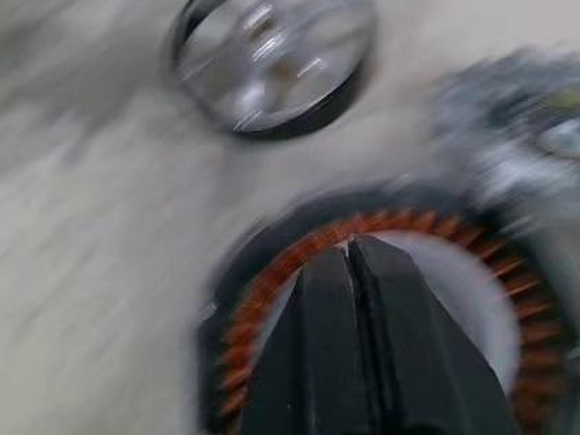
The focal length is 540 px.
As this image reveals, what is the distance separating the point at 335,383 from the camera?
0.203ft

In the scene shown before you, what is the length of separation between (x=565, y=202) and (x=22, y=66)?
0.295 meters

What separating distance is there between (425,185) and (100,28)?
0.777 feet

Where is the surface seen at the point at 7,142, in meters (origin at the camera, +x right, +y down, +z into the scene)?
(-0.142, -0.038, 0.274)

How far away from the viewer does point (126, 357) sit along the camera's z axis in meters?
0.179

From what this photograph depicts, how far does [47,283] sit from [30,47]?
17.7 centimetres

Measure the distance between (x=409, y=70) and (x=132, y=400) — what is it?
160 mm

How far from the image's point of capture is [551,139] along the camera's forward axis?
0.538ft

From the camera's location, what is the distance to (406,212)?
13.6 centimetres

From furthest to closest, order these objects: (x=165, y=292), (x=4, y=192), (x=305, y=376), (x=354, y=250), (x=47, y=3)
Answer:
1. (x=47, y=3)
2. (x=4, y=192)
3. (x=165, y=292)
4. (x=354, y=250)
5. (x=305, y=376)

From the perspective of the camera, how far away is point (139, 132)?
0.244 metres

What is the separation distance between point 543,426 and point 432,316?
6.5cm

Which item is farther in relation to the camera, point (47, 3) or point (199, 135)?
point (47, 3)

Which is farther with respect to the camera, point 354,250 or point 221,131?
point 221,131

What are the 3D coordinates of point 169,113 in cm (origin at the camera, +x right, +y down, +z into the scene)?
(-5.4, -4.7, 24.5)

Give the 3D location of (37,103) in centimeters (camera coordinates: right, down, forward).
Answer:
(-13.2, -6.0, 28.5)

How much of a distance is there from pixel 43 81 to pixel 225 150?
5.40 inches

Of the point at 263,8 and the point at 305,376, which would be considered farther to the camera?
the point at 263,8

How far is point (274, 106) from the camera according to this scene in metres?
0.225

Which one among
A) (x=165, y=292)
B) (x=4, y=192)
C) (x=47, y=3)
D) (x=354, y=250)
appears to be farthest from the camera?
(x=47, y=3)

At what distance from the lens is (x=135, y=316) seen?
18.8 cm

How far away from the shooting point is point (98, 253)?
210 mm

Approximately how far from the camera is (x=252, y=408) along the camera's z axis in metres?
0.064
